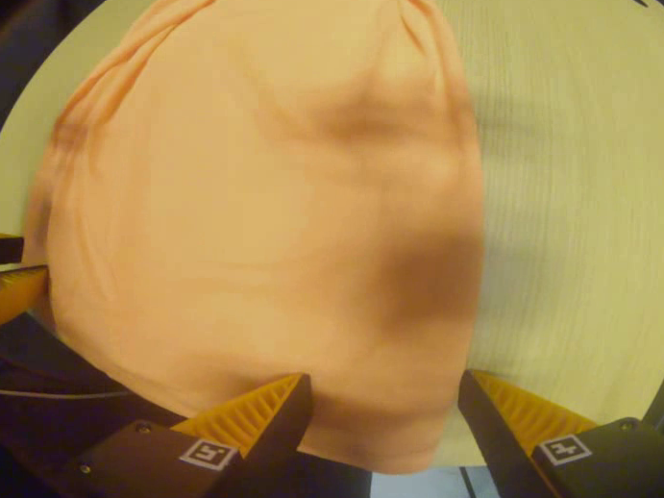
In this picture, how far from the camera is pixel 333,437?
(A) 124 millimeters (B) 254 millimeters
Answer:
(A)
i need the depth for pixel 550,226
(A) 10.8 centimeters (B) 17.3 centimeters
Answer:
(A)
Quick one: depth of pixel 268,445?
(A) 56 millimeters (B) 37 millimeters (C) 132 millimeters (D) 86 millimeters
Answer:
(D)
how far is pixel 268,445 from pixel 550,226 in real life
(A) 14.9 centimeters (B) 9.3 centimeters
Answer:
(A)
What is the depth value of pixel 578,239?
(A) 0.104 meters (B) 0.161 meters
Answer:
(A)
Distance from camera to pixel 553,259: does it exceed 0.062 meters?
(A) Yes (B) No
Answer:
(A)
